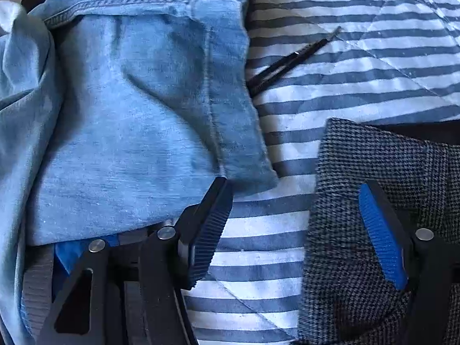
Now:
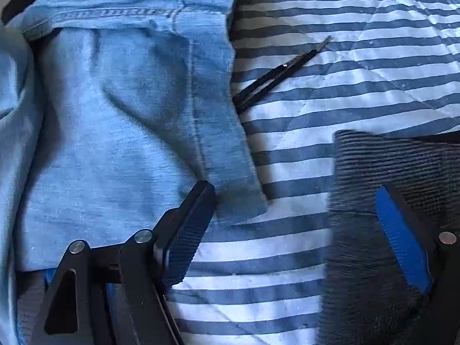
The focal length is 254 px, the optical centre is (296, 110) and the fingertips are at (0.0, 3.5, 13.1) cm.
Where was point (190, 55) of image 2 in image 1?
[206, 41]
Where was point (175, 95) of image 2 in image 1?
[191, 77]
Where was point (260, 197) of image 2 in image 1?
[269, 174]
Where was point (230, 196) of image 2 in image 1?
[240, 172]
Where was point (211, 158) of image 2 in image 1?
[224, 135]
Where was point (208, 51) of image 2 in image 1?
[224, 38]
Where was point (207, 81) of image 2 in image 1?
[222, 66]
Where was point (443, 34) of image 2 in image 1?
[450, 27]
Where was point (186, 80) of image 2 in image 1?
[202, 64]
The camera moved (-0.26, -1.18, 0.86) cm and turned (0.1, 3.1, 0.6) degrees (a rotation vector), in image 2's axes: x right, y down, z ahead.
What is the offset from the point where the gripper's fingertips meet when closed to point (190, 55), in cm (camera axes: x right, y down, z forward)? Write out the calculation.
Match in image 1: (206, 41)
Lens distortion: too large to triangulate
Estimated depth ≈ 15.5 cm
Right of the camera ≈ -7.0 cm
Down from the camera ≈ -3.6 cm
From the fingertips = (right, down, depth) − fingertips = (-7.0, -3.6, 15.5) − (0.0, 3.5, 13.1) = (-7.0, -7.1, 2.4) cm
Between the fingers? no
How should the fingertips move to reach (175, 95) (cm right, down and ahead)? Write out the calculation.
Match in image 1: (191, 77)
Lens distortion: too large to triangulate
Estimated depth ≈ 14.5 cm
Right of the camera ≈ -7.5 cm
Down from the camera ≈ -0.9 cm
From the fingertips = (right, down, depth) − fingertips = (-7.5, -0.9, 14.5) − (0.0, 3.5, 13.1) = (-7.5, -4.4, 1.4) cm
Between the fingers? no
